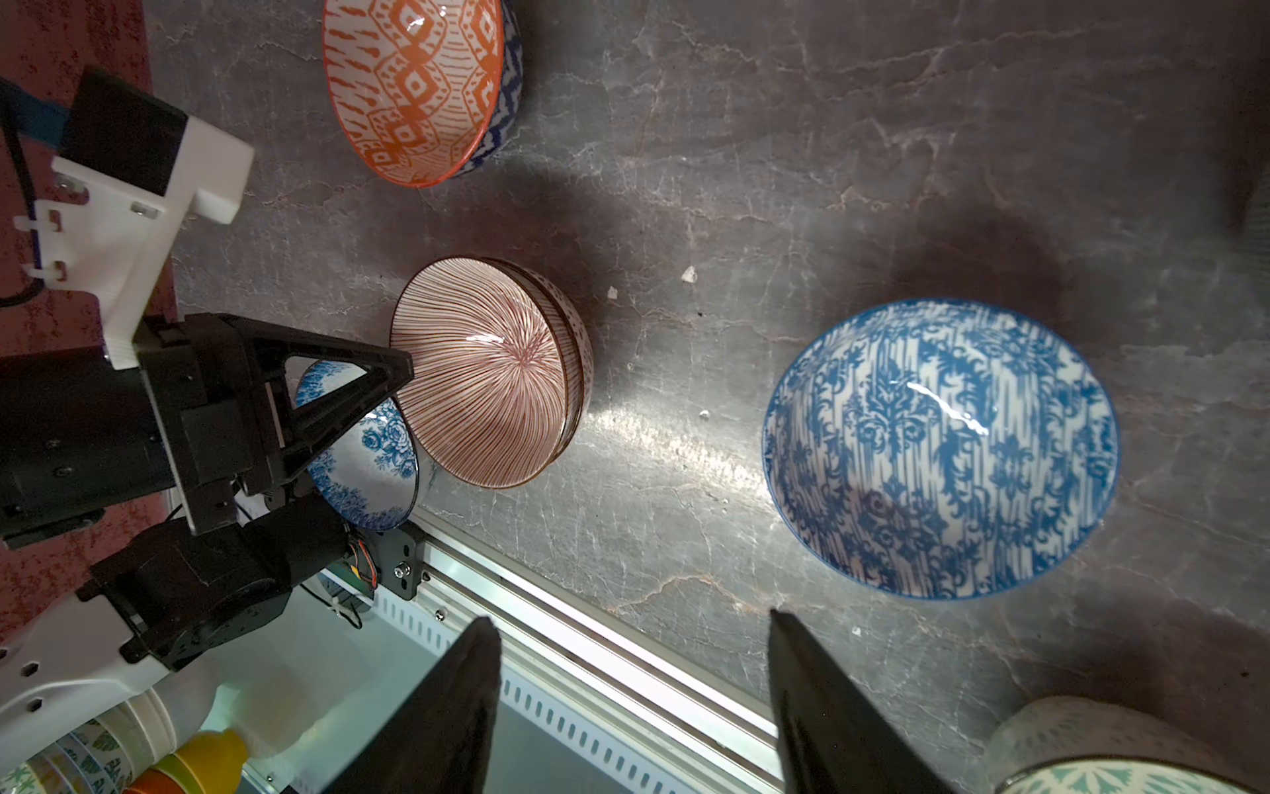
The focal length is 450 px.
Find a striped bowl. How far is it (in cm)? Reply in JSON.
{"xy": [491, 332], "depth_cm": 26.7}
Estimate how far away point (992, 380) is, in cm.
19.1
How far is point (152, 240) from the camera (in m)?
0.160
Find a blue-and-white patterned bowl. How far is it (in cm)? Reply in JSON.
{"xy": [941, 434], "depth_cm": 21.1}
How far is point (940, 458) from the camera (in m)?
0.212
